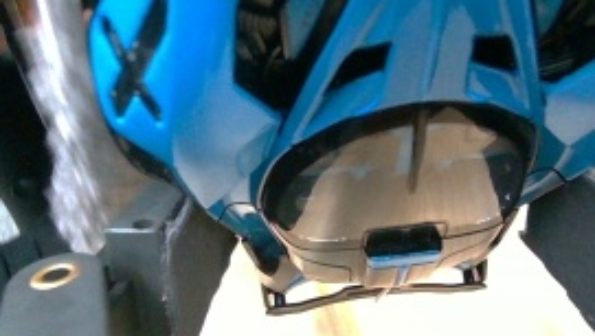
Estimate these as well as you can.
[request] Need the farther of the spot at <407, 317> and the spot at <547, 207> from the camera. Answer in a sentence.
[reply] The spot at <407, 317> is the farther one.
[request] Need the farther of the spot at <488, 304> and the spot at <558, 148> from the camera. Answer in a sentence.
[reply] The spot at <488, 304> is the farther one.
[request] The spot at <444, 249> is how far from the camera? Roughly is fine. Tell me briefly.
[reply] 0.08 meters, roughly.
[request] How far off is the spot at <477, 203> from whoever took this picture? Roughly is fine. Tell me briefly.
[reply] 0.07 meters or so.
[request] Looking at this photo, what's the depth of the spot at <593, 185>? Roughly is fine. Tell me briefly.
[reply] About 0.07 meters.
